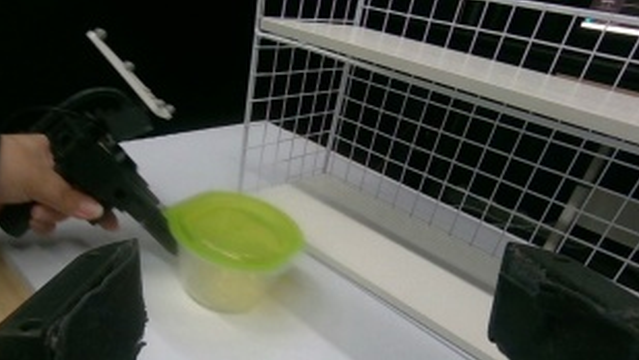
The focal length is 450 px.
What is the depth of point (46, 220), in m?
0.36
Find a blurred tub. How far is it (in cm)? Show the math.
Location: (234, 251)
Opposite edges: (178, 263), (301, 232)
Span in pixels = √((301 − 178)² + (263 − 232)²) = 127 px
True span ≈ 9.9 cm
Distance from the camera = focal length × true span / span in pixels = 450 × 9.9 / 127 = 35.1 cm
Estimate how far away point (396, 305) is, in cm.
39.6
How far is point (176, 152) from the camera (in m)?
0.63
